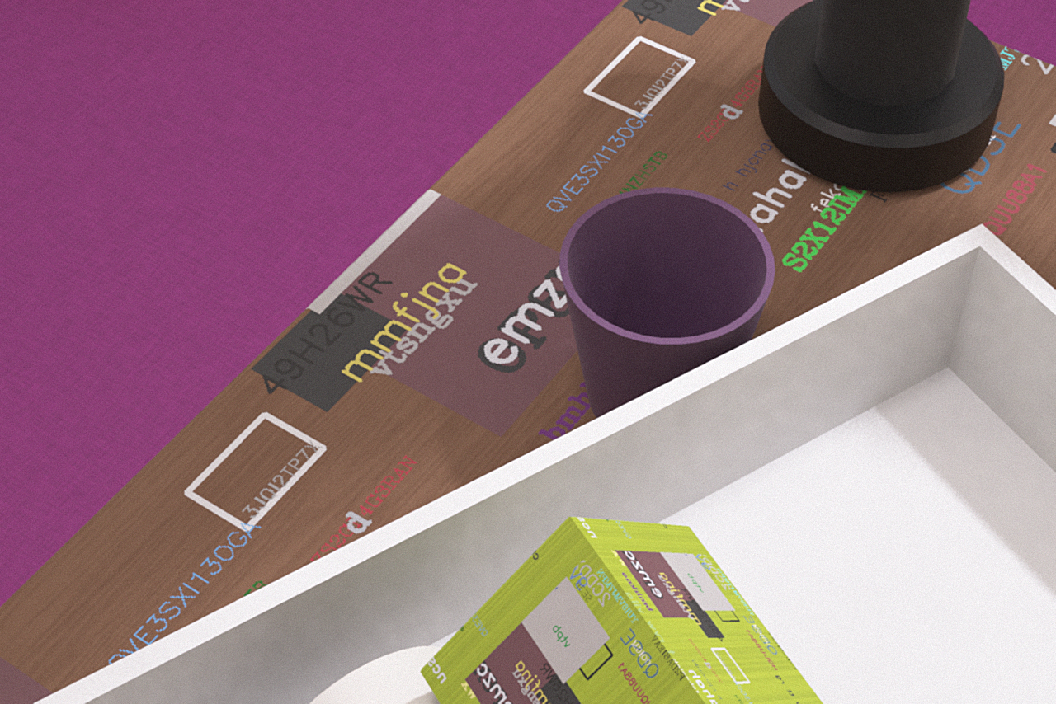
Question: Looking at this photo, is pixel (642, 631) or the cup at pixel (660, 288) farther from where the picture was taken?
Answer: Given pixel (642, 631) and the cup at pixel (660, 288), the farther one from the lens is the cup at pixel (660, 288).

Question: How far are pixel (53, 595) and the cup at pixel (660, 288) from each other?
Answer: Taking depth into account, pixel (53, 595) and the cup at pixel (660, 288) are 266 millimetres apart.

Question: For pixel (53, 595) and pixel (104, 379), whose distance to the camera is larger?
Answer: Between pixel (53, 595) and pixel (104, 379), the more distant from the lens is pixel (104, 379).

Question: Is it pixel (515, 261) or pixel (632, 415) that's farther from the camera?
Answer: Between pixel (515, 261) and pixel (632, 415), the more distant from the lens is pixel (515, 261).

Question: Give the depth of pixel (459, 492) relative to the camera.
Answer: The camera is separated from pixel (459, 492) by 625 millimetres.

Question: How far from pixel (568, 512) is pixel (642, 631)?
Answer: Taking depth into account, pixel (642, 631) and pixel (568, 512) are 145 millimetres apart.

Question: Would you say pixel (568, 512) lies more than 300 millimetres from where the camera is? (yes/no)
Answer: Yes.

